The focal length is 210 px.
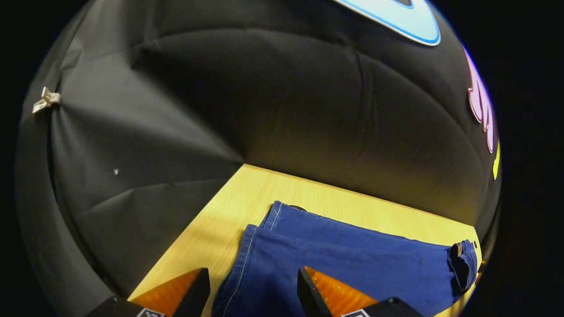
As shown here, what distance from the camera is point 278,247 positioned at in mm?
245

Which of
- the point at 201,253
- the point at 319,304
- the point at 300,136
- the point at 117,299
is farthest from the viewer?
the point at 300,136

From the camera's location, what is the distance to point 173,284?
0.10 m

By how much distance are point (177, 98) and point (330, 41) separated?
0.914 feet

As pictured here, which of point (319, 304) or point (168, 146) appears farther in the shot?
point (168, 146)

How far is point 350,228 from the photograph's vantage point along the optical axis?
0.30 m

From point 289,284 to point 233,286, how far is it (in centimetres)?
6.5

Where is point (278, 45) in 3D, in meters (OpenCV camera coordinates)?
(0.001, -0.179, 0.245)

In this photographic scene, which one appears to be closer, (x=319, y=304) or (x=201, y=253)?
(x=319, y=304)

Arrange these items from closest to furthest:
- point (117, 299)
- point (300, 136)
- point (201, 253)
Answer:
point (117, 299) < point (201, 253) < point (300, 136)

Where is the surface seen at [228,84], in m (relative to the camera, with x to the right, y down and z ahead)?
(-0.081, -0.135, 0.298)

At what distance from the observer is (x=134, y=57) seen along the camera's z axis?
0.860 feet

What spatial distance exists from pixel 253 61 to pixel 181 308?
321 millimetres

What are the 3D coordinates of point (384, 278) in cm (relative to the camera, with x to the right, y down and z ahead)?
(15.4, 18.5, 21.6)

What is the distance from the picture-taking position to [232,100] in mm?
318

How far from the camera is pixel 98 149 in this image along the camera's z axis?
28.9 centimetres

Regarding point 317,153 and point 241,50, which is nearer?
point 241,50

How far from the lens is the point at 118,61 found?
25.1 centimetres

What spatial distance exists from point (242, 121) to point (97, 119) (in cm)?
29.4

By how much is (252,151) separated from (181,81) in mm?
202

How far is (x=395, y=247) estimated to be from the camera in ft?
0.91

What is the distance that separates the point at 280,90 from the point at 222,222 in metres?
0.25

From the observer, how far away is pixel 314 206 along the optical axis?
36.2 centimetres
